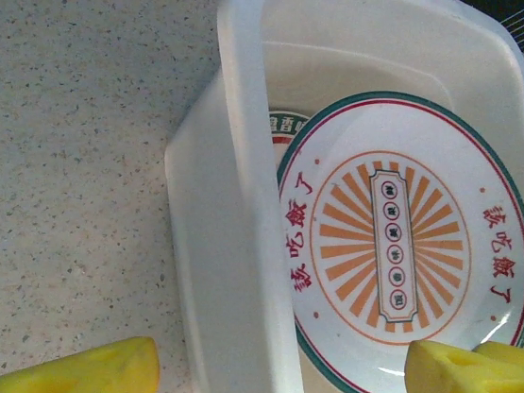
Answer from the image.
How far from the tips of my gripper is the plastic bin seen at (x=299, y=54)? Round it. 7 in.
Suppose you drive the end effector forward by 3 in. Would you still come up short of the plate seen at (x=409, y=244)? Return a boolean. True
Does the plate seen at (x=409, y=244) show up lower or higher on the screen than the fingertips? Higher.
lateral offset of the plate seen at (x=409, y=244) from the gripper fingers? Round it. 3 in right.
